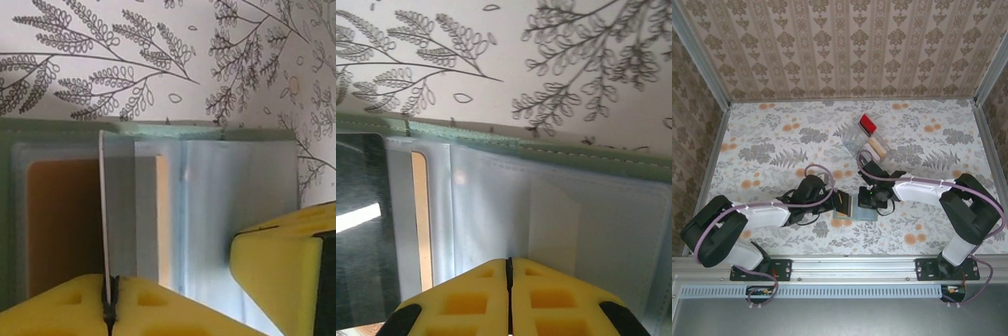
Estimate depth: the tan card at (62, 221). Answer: around 4.7 inches
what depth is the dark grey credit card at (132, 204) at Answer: around 5.4 inches
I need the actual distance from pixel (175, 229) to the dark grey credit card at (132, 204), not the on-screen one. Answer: around 0.9 inches
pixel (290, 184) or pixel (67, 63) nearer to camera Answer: pixel (67, 63)
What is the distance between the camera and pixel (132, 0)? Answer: around 5.4 inches
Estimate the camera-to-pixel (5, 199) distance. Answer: around 4.2 inches
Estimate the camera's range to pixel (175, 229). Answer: around 6.0 inches
